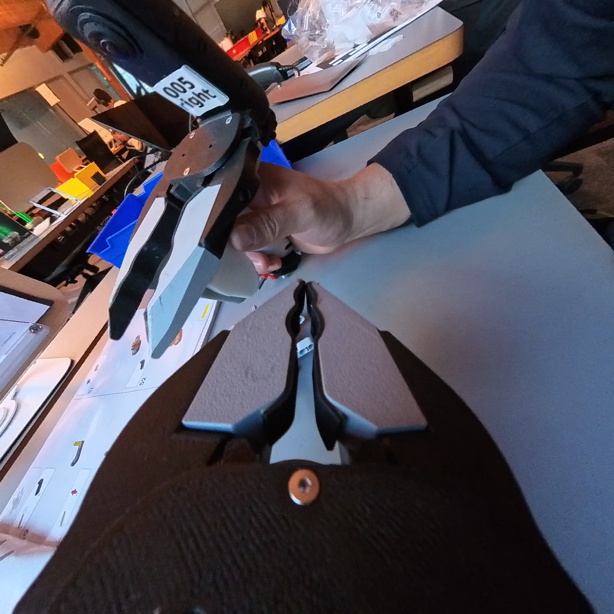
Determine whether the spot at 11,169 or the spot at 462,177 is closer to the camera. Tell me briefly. The spot at 462,177 is in front.
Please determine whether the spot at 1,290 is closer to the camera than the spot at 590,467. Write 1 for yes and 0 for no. 0
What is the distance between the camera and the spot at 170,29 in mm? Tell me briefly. 127 millimetres or so.
